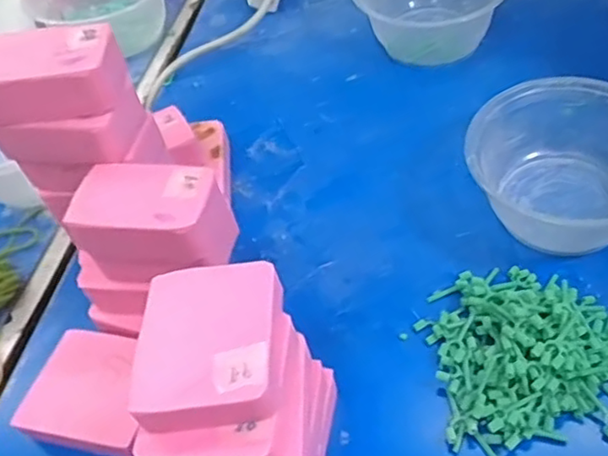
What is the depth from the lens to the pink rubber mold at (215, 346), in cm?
27.4
